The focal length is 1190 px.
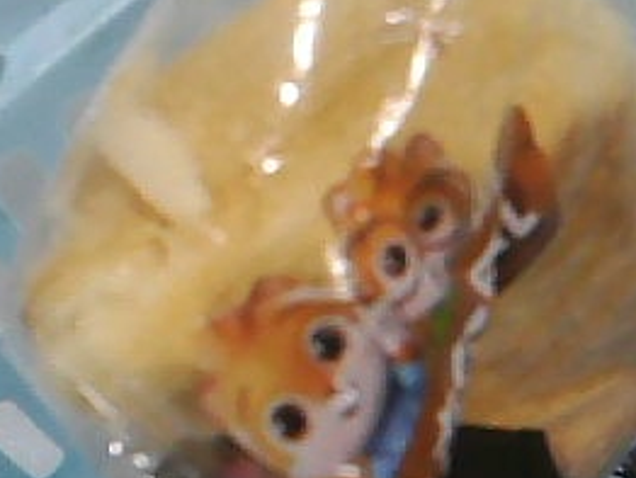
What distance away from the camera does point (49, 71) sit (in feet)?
0.791

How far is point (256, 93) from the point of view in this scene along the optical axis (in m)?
0.100

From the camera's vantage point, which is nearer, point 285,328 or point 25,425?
point 285,328

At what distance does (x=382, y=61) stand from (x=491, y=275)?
0.020 m

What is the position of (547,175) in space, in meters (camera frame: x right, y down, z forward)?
(0.021, -0.006, 0.108)

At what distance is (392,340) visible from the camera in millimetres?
88

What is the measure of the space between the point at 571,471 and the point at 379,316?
0.189 ft

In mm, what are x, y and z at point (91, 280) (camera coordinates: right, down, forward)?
(-17, 3, 92)

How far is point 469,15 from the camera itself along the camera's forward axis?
0.104 metres

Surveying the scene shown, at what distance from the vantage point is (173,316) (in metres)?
0.087

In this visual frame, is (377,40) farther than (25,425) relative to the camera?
No

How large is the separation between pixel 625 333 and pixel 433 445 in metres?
0.051

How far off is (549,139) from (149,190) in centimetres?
3.7

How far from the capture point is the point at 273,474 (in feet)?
0.272

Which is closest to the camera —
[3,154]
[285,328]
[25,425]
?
[285,328]

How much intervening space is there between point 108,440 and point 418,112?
0.117 feet

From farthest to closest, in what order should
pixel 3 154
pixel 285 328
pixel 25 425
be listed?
pixel 25 425
pixel 3 154
pixel 285 328

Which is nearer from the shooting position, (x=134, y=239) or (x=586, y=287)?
(x=134, y=239)

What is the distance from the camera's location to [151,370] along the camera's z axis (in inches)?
3.37

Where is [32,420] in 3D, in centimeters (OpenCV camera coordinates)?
(-7.6, 4.9, 32.3)

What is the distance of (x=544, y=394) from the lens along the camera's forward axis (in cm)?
13.0

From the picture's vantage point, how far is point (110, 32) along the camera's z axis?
0.811 feet

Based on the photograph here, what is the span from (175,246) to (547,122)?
0.037 metres
